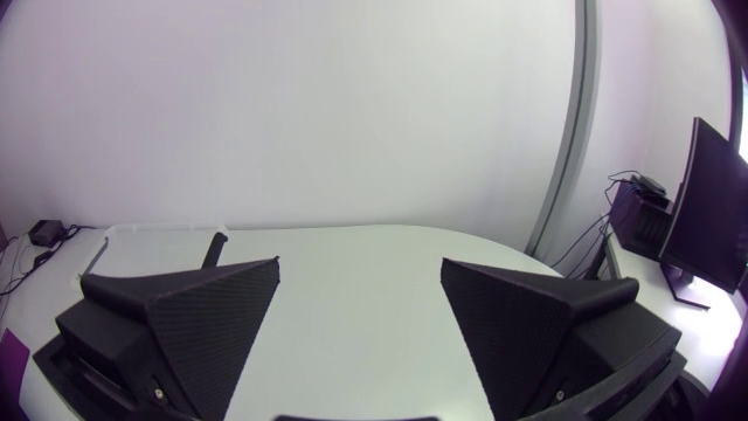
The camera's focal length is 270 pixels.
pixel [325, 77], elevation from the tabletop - 38.9 centimetres
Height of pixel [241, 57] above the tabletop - 44.7 centimetres
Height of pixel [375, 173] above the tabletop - 15.2 centimetres
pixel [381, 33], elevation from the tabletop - 49.6 centimetres
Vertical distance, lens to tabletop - 40.8 centimetres
